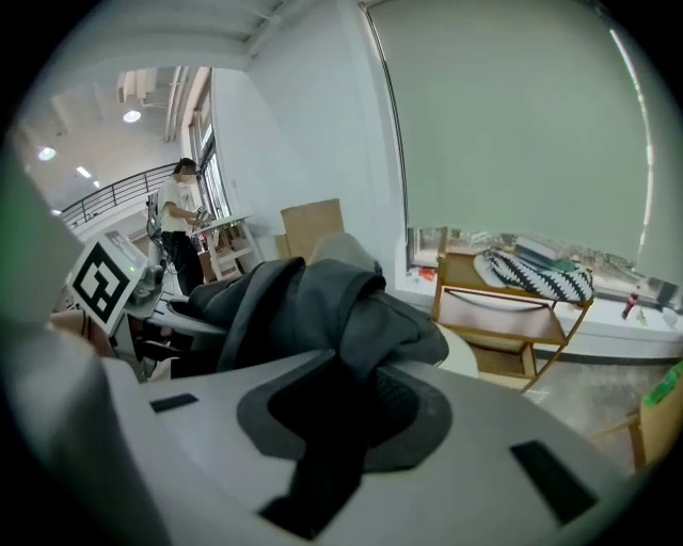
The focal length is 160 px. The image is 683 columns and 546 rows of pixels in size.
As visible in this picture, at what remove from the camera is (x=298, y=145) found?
3.258 feet

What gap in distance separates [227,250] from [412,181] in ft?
6.39

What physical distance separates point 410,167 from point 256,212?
1.69m

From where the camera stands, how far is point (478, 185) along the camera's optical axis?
0.68 metres

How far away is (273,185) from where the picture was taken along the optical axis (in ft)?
4.36

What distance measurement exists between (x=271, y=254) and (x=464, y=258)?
171.3cm

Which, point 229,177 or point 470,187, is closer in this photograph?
point 470,187

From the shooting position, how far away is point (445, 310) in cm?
71.7

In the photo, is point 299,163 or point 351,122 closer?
point 351,122

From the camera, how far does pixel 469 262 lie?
647mm

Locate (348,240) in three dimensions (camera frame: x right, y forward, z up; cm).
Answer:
(2.0, 109.7, 21.6)

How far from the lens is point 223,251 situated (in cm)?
162.4

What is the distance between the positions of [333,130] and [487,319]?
134.6 centimetres

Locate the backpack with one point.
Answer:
(310, 299)

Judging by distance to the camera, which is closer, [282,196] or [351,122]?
[351,122]

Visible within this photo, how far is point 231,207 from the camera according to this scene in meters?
2.10

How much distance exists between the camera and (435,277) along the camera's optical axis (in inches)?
42.36

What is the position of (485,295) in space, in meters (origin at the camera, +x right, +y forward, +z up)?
(0.791, 0.738, -0.138)

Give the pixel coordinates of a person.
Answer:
[176,224]
